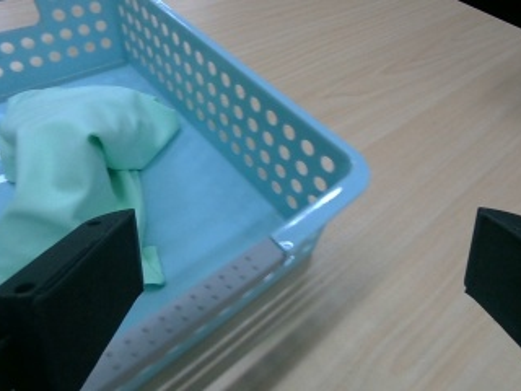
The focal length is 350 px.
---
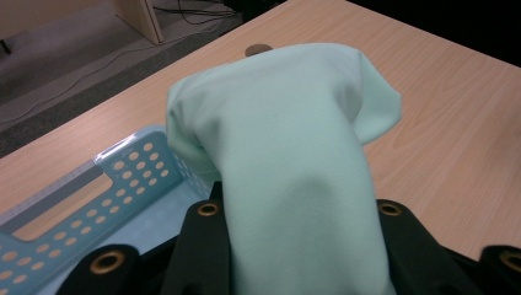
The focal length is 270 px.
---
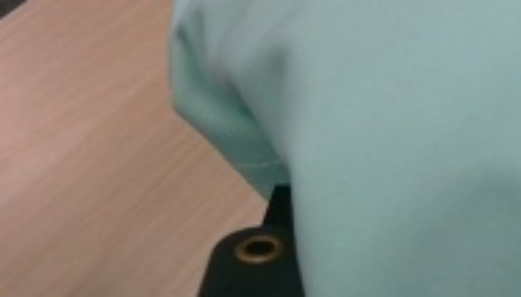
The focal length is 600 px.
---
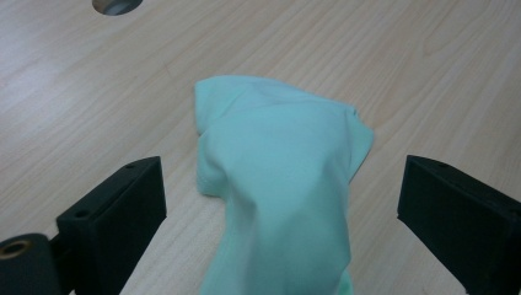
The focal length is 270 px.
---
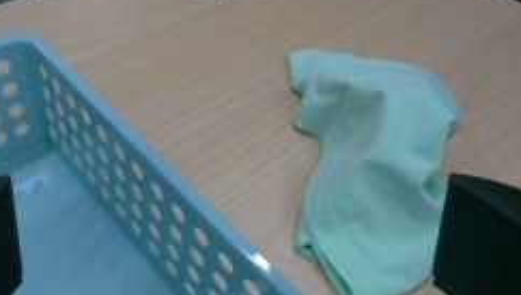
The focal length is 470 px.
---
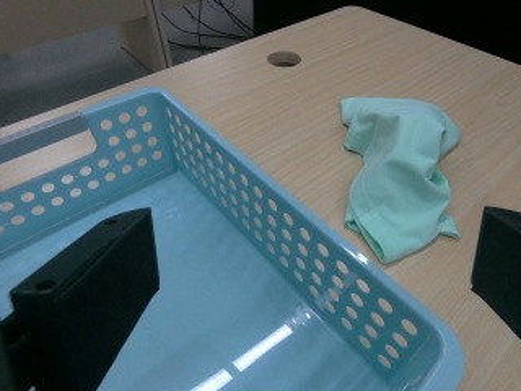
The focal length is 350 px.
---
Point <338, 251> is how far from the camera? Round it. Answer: 19cm.
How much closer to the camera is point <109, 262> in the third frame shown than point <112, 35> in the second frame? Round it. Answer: 139cm.
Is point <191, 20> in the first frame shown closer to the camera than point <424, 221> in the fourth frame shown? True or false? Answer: False.
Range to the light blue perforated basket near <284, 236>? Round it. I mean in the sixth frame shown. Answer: 23cm.
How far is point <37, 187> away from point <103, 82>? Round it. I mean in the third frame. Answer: 7cm.
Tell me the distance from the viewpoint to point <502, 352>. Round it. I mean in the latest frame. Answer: 22cm.
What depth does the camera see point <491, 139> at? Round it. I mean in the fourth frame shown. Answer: 20cm.
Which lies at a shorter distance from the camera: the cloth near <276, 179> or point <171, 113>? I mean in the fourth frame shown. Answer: The cloth near <276, 179>.
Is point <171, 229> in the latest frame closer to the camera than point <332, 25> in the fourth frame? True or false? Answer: False.
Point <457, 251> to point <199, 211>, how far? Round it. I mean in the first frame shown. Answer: 18cm.
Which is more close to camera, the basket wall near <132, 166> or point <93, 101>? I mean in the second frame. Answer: The basket wall near <132, 166>.
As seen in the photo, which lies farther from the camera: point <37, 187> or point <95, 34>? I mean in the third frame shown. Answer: Point <95, 34>.
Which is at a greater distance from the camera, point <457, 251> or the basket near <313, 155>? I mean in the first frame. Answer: Point <457, 251>.
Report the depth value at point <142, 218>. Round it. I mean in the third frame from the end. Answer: 8cm.
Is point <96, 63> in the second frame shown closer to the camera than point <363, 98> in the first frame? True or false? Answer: False.
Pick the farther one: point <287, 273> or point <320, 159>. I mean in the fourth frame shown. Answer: Point <320, 159>.
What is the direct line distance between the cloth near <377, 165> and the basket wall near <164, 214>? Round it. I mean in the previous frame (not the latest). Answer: 12cm.
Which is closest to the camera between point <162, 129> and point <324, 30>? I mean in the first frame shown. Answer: Point <162, 129>.
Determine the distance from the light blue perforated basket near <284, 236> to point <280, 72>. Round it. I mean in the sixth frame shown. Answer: 32cm.
